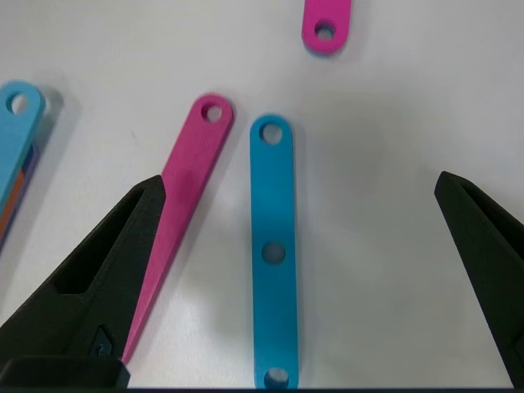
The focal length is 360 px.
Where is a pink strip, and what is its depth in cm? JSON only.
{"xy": [320, 18], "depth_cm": 15.2}
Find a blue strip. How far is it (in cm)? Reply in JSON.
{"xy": [1, 146], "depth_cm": 15.0}
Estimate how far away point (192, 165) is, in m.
0.15
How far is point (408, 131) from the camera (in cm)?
15.8
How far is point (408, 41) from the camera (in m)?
0.16
